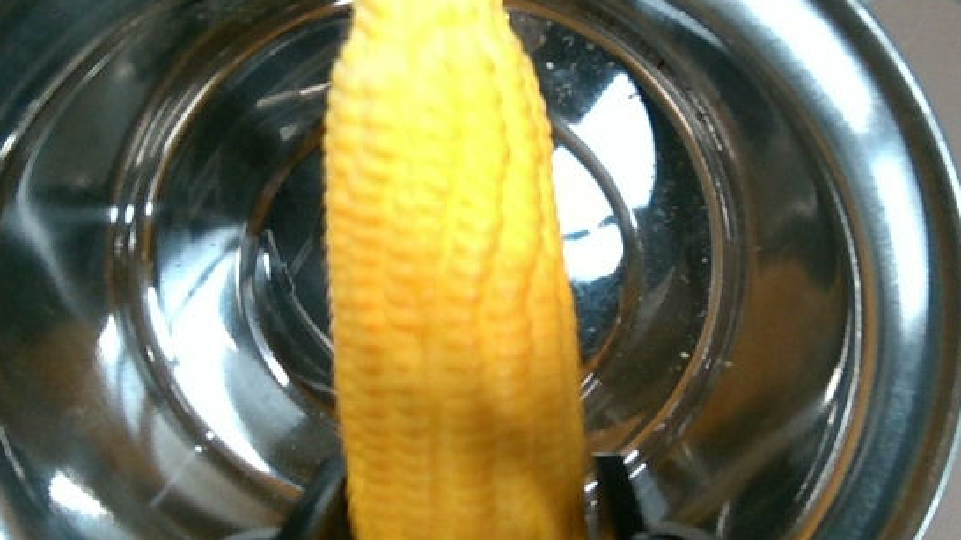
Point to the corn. (451, 303)
